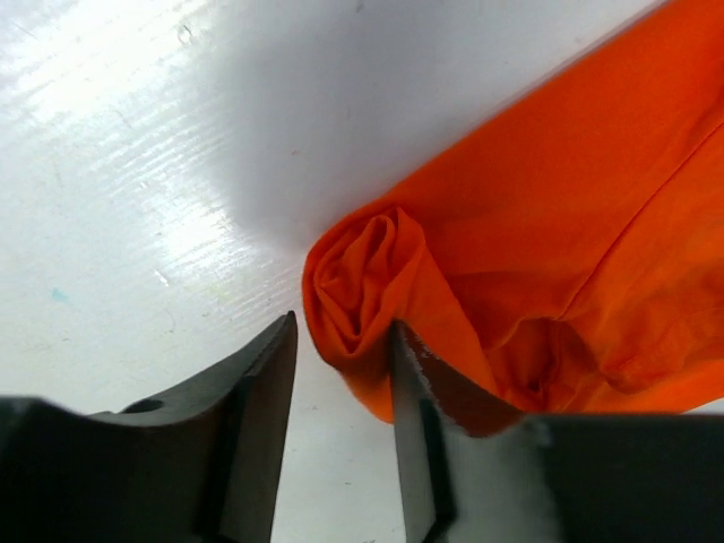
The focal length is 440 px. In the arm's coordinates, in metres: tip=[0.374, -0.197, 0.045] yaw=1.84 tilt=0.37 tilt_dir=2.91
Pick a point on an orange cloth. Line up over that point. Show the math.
Orange cloth: at (551, 253)
Going straight down, the gripper lands at: (342, 327)
Gap right in the picture ≈ 0.083 m
Gap up in the picture ≈ 0.011 m
Picture right, in the arm's axes = (cos(yaw), sin(yaw)) = (cos(1.84), sin(1.84)) = (-0.266, 0.964)
Picture up, in the arm's axes = (-sin(yaw), cos(yaw)) = (-0.964, -0.266)
Move = gap right × picture right + gap up × picture up = 0.083 × (-0.266, 0.964) + 0.011 × (-0.964, -0.266) = (-0.033, 0.077) m
Target = tip + move = (0.374, -0.197) + (-0.033, 0.077) = (0.341, -0.120) m
Length of the move = √((-0.033)² + 0.077²) = 0.084 m
Lined up before moving (within 0.02 m)? 0.084 ≥ 0.02, so no
